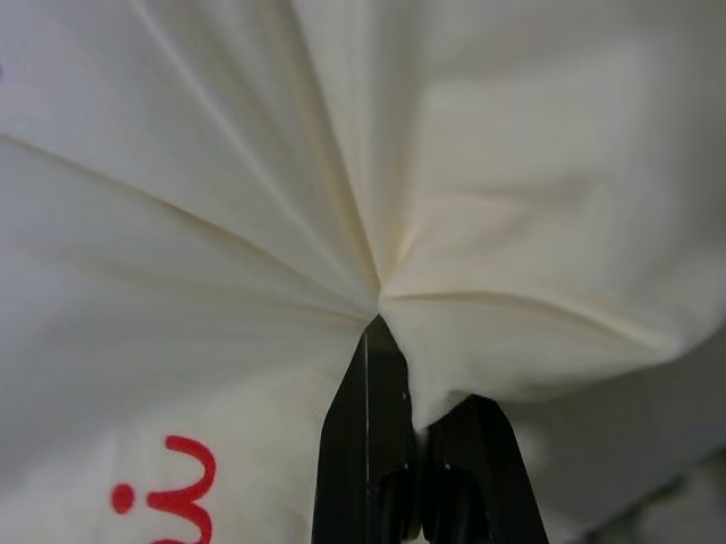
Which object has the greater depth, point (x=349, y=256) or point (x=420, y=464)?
point (x=349, y=256)

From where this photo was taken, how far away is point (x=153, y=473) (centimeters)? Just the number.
11

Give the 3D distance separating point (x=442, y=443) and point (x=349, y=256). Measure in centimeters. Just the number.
5

